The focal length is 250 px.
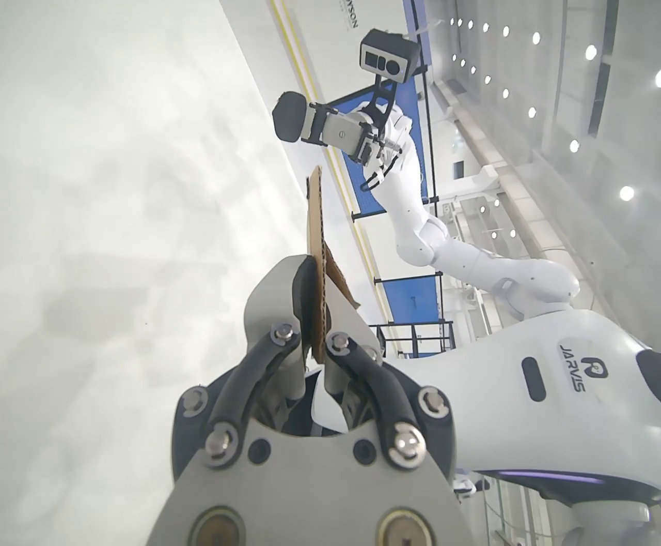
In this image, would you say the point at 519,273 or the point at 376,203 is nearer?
the point at 519,273

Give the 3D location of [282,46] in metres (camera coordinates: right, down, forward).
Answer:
(-0.309, -2.124, 2.164)

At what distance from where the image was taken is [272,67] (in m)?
1.976

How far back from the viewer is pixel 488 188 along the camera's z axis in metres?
5.251

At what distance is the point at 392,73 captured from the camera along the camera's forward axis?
0.290 metres

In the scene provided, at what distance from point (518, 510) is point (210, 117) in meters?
6.128

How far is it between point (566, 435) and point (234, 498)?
1.516 feet

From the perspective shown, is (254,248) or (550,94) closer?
(254,248)

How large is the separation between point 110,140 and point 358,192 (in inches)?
141.40

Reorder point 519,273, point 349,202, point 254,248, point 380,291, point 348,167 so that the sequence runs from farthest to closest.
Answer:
1. point 380,291
2. point 349,202
3. point 348,167
4. point 519,273
5. point 254,248

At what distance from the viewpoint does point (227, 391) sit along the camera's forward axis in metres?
0.071

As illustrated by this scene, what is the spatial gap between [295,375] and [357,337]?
0.027 meters

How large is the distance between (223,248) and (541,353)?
0.534 m

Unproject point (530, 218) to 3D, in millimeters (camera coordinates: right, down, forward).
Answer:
(4161, -1130, 4583)

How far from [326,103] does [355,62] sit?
1.577ft

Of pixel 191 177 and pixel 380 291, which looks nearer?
pixel 191 177

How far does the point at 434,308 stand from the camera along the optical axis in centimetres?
429.7

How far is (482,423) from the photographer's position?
383 millimetres

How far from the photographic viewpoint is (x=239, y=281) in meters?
0.434

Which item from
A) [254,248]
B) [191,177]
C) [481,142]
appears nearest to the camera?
[191,177]

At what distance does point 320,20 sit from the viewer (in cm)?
219.5

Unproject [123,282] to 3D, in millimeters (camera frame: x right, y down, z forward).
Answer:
(-204, 5, 254)

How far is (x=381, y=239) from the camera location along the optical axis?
4.074 m
